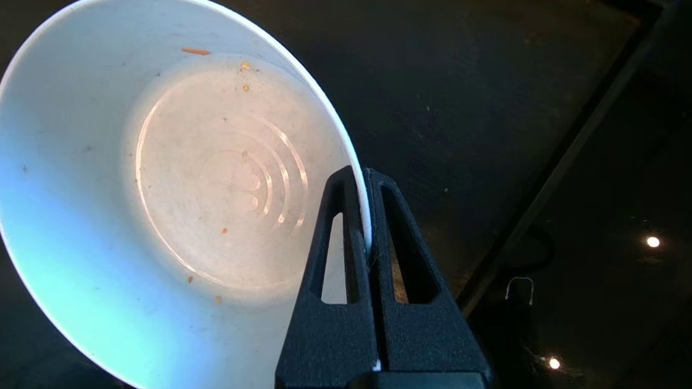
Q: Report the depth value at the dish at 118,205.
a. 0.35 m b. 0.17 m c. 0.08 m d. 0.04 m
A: b
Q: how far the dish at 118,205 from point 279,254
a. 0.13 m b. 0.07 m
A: b
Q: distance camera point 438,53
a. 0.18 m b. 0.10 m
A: a
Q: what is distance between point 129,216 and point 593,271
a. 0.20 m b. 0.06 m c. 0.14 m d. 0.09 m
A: a
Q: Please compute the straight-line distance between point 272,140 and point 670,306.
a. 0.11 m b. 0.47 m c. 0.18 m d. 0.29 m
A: c
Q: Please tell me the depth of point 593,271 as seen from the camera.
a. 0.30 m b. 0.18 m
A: b
